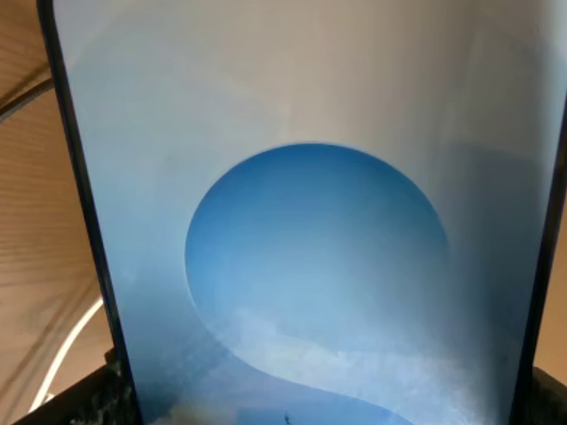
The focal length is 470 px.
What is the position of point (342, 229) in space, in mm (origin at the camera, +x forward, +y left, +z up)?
(74, -9, -3)

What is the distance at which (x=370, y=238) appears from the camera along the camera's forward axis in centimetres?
7.3

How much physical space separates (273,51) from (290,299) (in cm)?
3.9

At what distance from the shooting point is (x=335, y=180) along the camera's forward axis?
2.79 inches

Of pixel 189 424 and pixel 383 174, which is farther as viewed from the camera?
pixel 189 424

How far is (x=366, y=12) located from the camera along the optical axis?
0.204 feet

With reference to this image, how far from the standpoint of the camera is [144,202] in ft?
0.251

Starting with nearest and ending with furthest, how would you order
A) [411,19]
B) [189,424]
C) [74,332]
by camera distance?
[411,19] < [189,424] < [74,332]

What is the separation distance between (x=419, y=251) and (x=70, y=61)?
59 mm

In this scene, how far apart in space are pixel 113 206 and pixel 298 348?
39 millimetres

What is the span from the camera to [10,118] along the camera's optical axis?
9.74 inches

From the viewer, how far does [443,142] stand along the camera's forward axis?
66 mm

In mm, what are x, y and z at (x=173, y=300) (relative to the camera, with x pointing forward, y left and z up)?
(82, 19, -15)

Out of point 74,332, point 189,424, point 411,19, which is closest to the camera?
point 411,19

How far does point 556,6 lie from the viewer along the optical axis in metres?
0.058

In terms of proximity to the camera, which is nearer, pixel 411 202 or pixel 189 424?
pixel 411 202

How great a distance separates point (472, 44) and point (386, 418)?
6.5 cm

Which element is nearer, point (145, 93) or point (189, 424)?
point (145, 93)

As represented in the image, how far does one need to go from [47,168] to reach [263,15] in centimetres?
26.5

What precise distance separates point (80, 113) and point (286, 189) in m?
0.033

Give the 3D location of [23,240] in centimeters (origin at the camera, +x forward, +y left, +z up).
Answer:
(31.4, 16.4, -1.8)

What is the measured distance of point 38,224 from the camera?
0.317 m

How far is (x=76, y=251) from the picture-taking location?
0.375 metres
